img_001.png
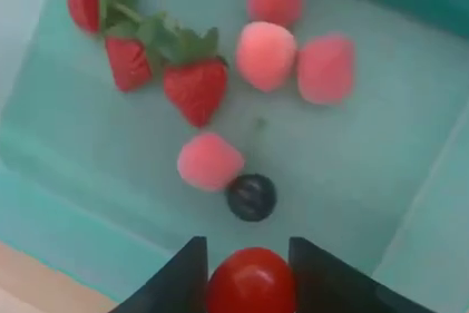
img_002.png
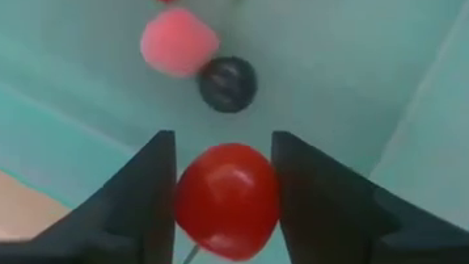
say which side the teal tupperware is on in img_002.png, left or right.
right
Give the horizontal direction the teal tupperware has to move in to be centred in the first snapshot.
left
